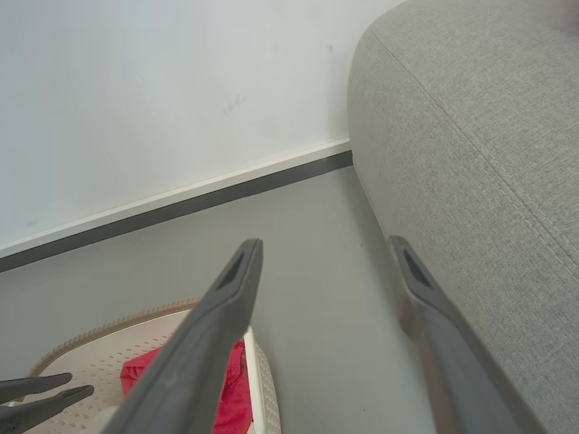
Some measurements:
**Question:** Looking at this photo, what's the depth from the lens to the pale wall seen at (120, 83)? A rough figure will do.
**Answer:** 20 inches

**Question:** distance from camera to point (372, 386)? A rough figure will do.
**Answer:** 15 inches

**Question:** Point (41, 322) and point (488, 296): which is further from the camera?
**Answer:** Point (41, 322)

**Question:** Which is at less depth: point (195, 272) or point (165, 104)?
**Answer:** Point (165, 104)

